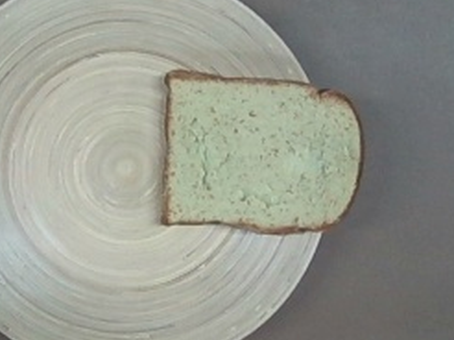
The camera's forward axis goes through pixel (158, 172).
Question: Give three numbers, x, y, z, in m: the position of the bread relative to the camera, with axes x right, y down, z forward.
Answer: 0.073, -0.016, 0.513

